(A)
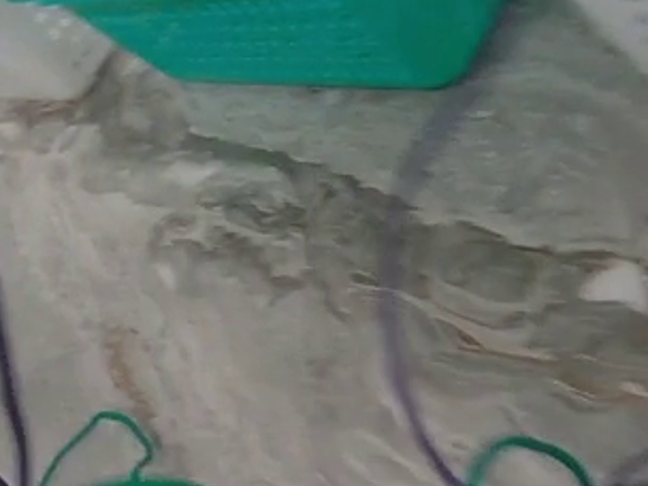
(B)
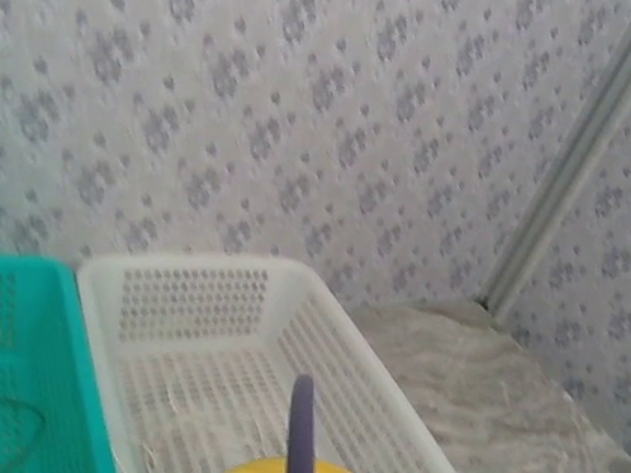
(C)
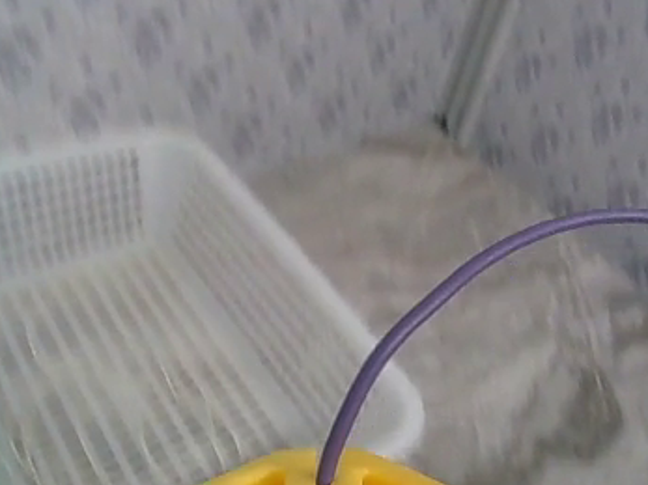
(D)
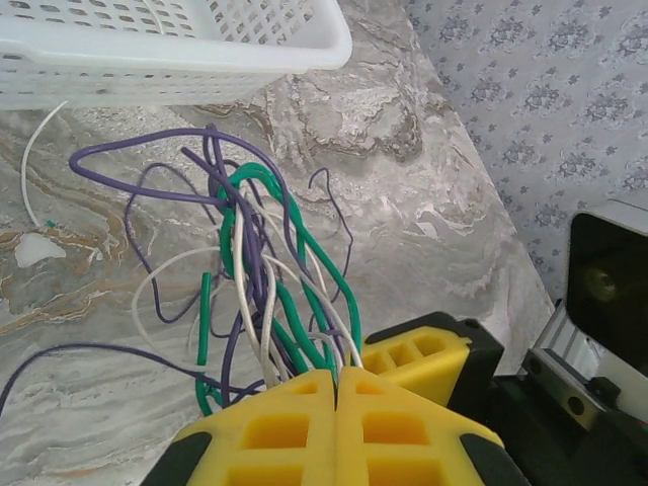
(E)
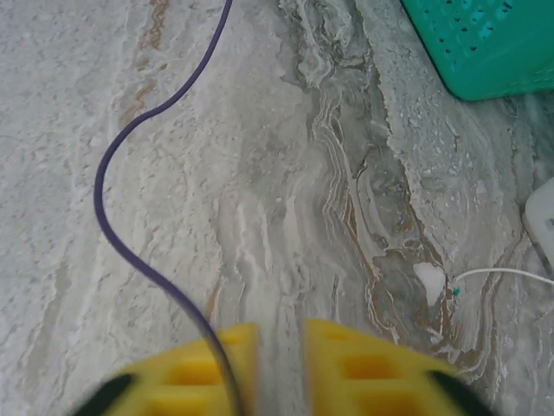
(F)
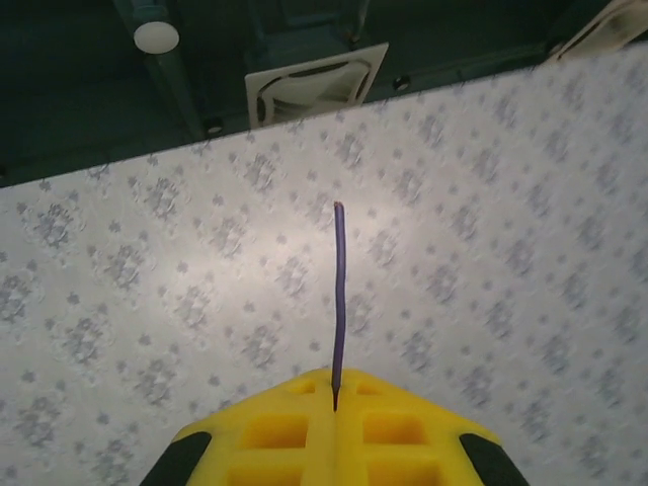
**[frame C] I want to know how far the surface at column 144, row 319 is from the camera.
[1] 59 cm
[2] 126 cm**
1

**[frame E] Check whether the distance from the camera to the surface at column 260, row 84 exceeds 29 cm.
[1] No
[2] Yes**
1

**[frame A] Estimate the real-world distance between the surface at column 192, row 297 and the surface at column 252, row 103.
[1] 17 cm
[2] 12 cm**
2

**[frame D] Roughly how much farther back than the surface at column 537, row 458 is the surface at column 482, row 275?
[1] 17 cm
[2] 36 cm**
2

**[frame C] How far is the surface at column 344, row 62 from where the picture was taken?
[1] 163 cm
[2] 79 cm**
2

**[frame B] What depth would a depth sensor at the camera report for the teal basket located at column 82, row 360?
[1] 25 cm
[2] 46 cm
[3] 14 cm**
2

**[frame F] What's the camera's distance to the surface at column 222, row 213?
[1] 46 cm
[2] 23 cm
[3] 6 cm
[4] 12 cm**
1

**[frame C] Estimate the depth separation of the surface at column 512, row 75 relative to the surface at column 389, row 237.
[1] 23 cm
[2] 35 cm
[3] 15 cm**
3

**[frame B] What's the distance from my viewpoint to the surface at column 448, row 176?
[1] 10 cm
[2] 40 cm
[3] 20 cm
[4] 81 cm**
4

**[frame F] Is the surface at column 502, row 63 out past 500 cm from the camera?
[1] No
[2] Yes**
1

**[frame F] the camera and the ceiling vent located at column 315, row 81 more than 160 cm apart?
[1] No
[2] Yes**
2

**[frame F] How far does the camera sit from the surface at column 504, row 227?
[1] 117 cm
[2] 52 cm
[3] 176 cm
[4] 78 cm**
2

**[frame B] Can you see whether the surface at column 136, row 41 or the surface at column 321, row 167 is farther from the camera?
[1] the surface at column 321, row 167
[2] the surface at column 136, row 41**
1

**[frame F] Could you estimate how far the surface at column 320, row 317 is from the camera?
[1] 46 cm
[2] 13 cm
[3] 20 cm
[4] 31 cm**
1

